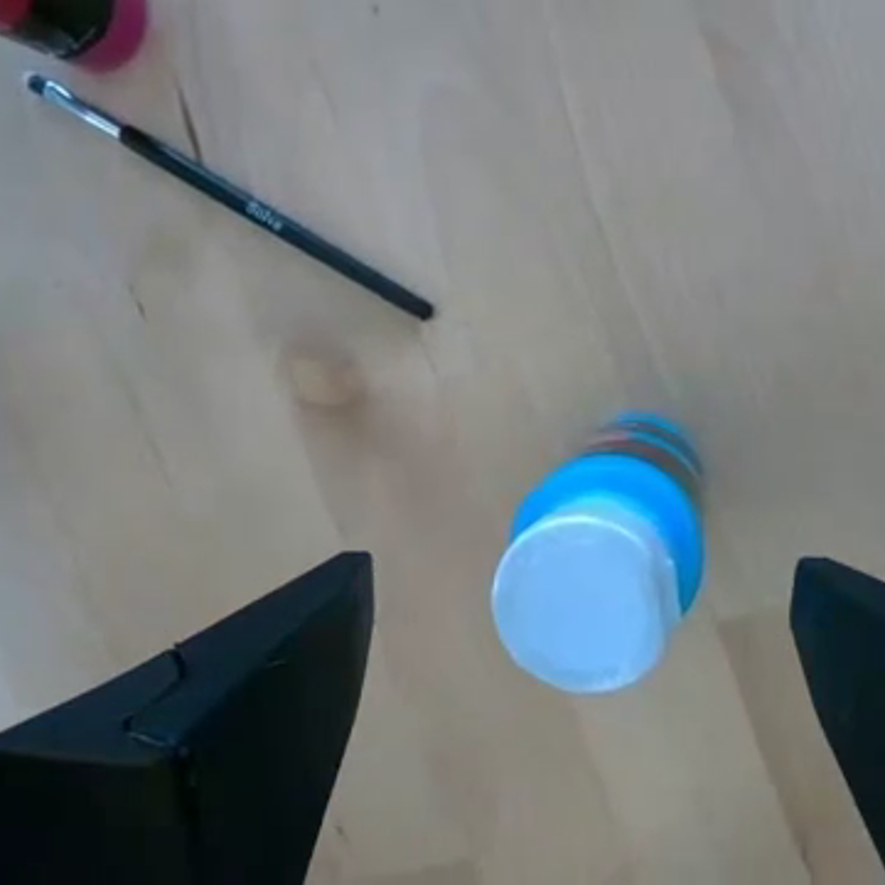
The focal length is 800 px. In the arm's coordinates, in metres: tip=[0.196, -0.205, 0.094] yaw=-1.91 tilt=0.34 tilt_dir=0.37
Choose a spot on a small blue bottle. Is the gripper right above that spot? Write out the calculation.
Small blue bottle: at (601, 566)
Spot straight below the gripper: (586, 577)
Offset right in the picture: about 0.002 m
Offset up in the picture: about 0.002 m
Picture right, in the arm's axes = (cos(yaw), sin(yaw)) = (cos(-1.91), sin(-1.91)) = (-0.333, -0.943)
Picture up, in the arm's axes = (-sin(yaw), cos(yaw)) = (0.943, -0.333)
Move = offset right * picture right + offset up * picture up = 0.002 * (-0.333, -0.943) + 0.002 * (0.943, -0.333) = (0.001, -0.003) m
New position = tip + move = (0.196, -0.205) + (0.001, -0.003) = (0.197, -0.208) m
Distance to move = sqrt(0.001^2 + (-0.003)^2) = 0.003 m
Lined up (within 0.02 m)? 0.003 < 0.02, so yes
